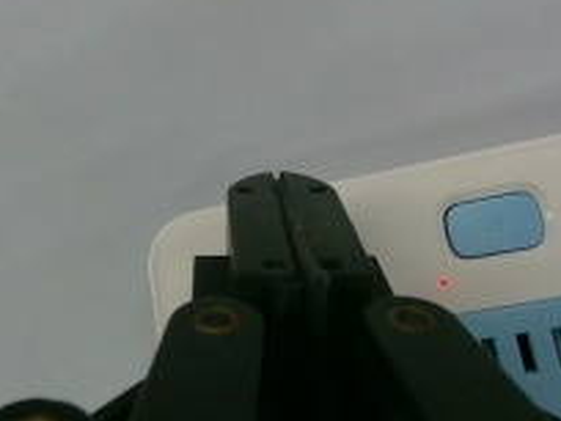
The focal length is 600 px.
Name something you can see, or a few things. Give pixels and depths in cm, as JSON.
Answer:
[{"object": "blue switch", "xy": [493, 224], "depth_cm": 12.3}]

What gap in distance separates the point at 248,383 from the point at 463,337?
0.086ft

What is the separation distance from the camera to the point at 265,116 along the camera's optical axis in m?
0.166

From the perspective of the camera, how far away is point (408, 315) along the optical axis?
0.076m

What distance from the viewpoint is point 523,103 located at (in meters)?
0.155

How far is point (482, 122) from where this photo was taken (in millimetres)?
156

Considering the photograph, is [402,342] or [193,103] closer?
[402,342]

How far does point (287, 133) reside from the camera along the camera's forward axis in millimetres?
164

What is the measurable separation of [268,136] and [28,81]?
0.080m

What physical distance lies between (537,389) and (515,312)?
14mm

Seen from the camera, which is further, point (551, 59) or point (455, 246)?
point (551, 59)

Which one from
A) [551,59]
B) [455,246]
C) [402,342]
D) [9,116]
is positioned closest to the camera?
[402,342]

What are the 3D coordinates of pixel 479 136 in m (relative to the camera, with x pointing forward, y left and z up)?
(0.155, -0.050, 0.019)

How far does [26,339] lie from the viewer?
169 millimetres

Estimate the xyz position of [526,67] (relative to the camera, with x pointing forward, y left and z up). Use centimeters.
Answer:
(15.5, -6.2, 3.7)

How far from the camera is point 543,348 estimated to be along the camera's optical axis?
4.67 inches

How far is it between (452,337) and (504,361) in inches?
2.18

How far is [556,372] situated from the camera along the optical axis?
118 millimetres
